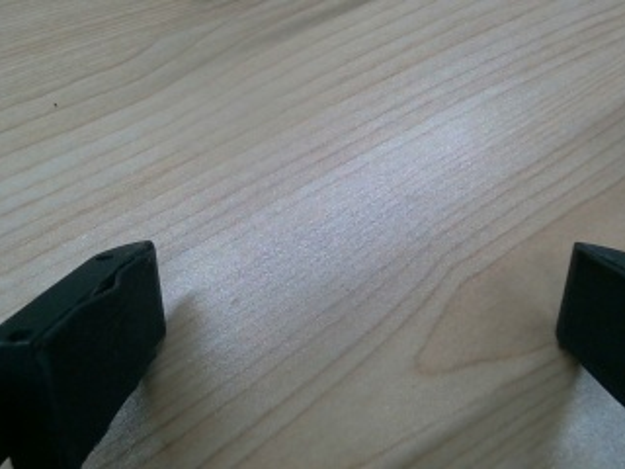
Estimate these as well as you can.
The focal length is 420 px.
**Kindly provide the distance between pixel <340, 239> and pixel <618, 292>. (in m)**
Somewhere around 0.059 m.

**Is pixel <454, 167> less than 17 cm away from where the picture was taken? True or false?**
true

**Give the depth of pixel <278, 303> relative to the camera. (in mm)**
I'd say 101 mm.

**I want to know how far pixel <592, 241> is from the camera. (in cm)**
Maybe 10.7 cm.

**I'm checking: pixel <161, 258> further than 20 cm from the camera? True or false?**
false

